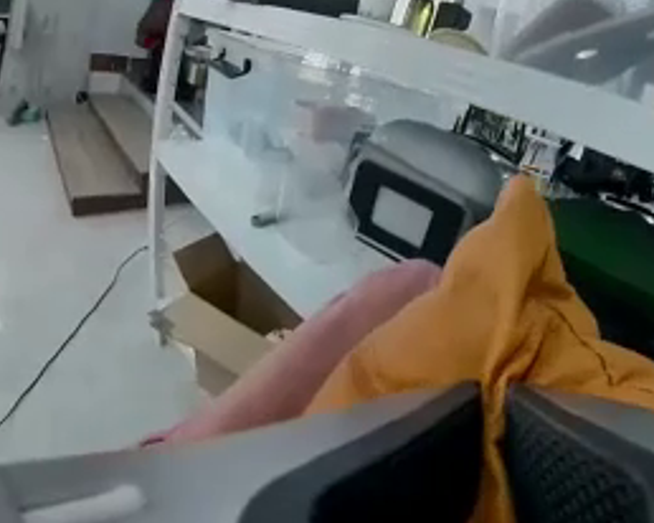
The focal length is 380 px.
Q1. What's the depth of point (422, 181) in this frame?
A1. 656 mm

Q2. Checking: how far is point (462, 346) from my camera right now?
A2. 116 mm

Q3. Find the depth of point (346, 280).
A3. 673 mm

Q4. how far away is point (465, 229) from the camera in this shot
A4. 630 mm

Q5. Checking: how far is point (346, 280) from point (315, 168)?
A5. 345 mm

